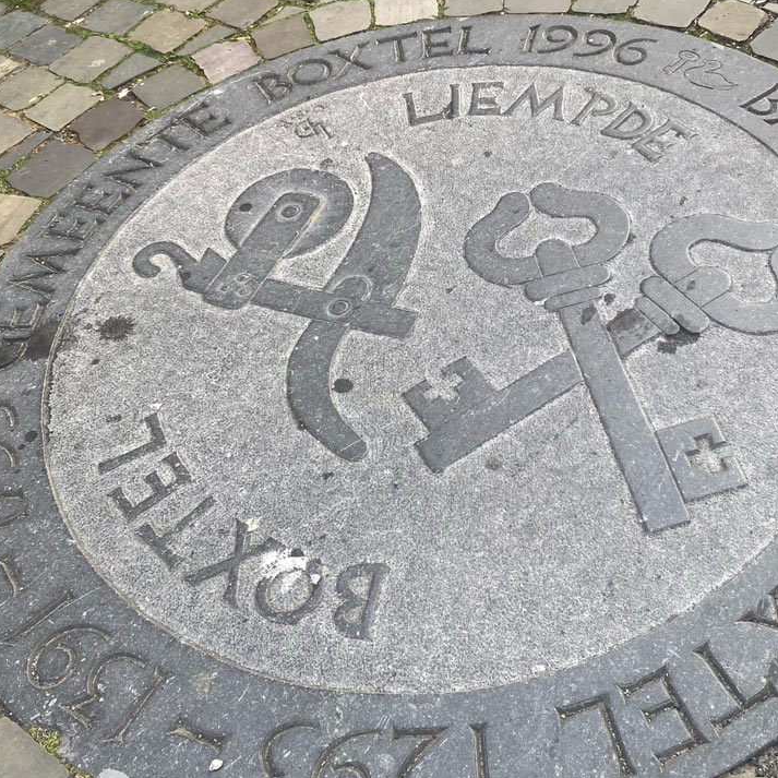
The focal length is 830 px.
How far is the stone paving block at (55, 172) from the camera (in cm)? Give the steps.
Endpoints: (23, 192), (81, 145)
Real size ≈ 29.1 cm
Apparent size = sqrt((81 - 23)^2 + (192 - 145)^2) = 75 px
Depth = focal length * real size / apparent size = 830 * 29.1 / 75 = 322.0 cm
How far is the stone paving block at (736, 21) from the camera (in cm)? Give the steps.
Endpoints: (706, 10), (758, 28)
Real size ≈ 22.0 cm
Apparent size = sqrt((758 - 706)^2 + (28 - 10)^2) = 55 px
Depth = focal length * real size / apparent size = 830 * 22.0 / 55 = 332.0 cm
